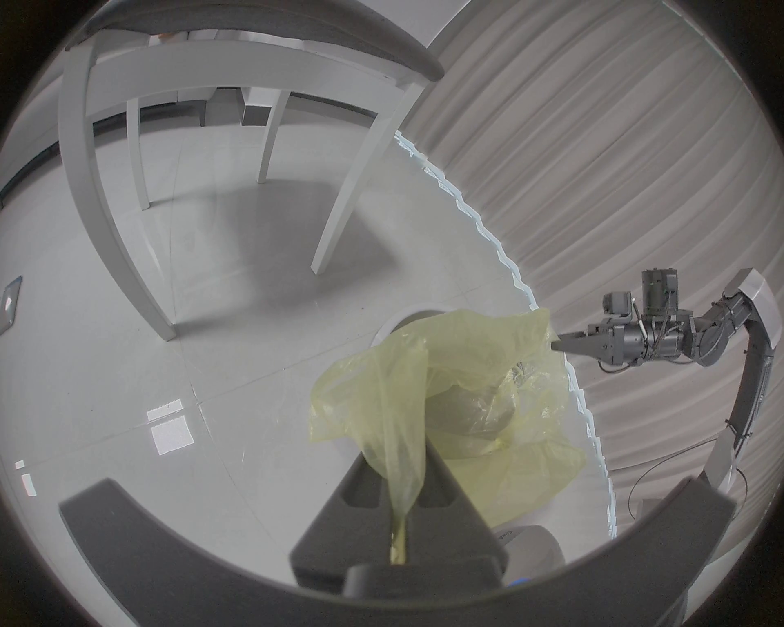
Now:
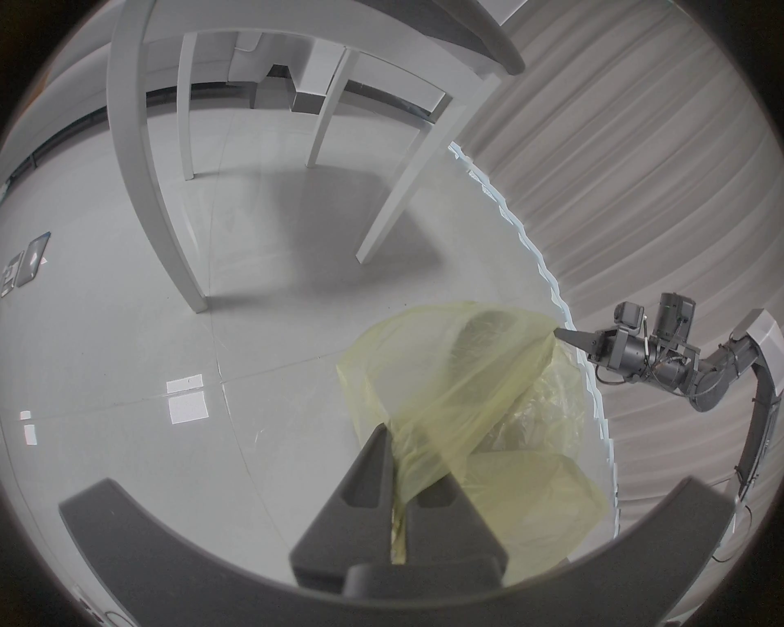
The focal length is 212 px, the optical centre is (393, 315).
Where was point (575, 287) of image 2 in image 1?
[536, 270]
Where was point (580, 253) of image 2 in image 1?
[537, 237]
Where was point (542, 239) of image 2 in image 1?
[500, 228]
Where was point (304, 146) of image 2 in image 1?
[255, 161]
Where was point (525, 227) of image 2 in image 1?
[482, 217]
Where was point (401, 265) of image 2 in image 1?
[357, 270]
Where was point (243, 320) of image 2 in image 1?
[210, 342]
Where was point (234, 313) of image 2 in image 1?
[201, 337]
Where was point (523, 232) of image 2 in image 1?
[480, 222]
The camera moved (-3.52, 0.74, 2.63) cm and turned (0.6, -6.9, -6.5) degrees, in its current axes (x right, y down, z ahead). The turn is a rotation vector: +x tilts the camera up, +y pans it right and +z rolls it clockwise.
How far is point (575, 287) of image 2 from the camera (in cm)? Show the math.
In image 1: (536, 270)
Lens distortion: too large to triangulate
Depth: about 97.1 cm
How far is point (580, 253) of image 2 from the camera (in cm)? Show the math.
In image 1: (537, 237)
Lens distortion: too large to triangulate
Depth: about 93.0 cm
